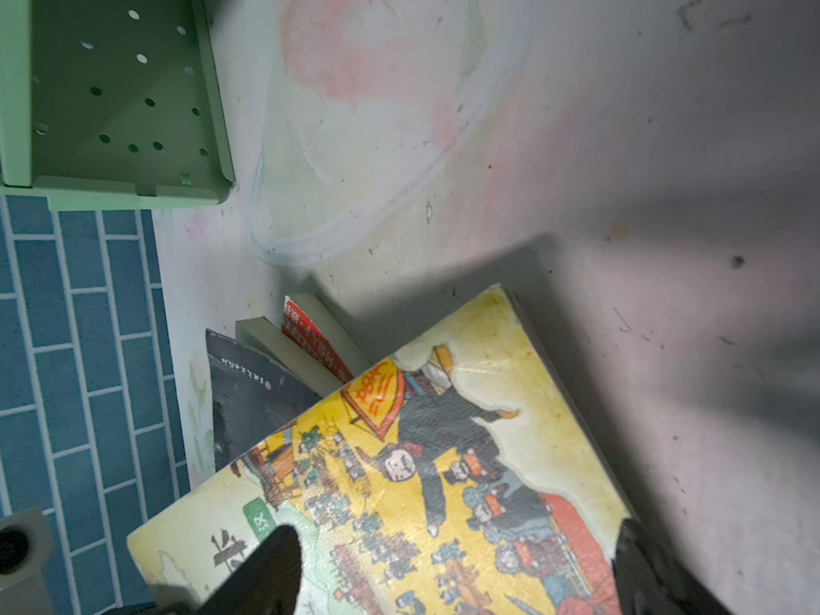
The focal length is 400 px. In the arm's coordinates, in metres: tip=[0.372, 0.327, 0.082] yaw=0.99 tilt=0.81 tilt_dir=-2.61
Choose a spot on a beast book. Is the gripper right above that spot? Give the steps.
Beast book: pixel (443, 488)
Spot straight below the gripper: (543, 469)
Gap right in the image ≈ -0.035 m
Gap up in the image ≈ -0.017 m
Image right, in the arm's axes = (cos(yaw), sin(yaw)) = (cos(0.99), sin(0.99)) = (0.549, 0.836)
Image up, in the arm's axes = (-sin(yaw), cos(yaw)) = (-0.836, 0.549)
Move = gap right × image right + gap up × image up = -0.035 × (0.549, 0.836) + (-0.017) × (-0.836, 0.549) = (-0.005, -0.039) m
Goal = tip + move = (0.372, 0.327) + (-0.005, -0.039) = (0.367, 0.288) m
Distance to move = √((-0.005)² + (-0.039)²) = 0.039 m
Lined up (within 0.02 m)? 0.039 ≥ 0.02, so no
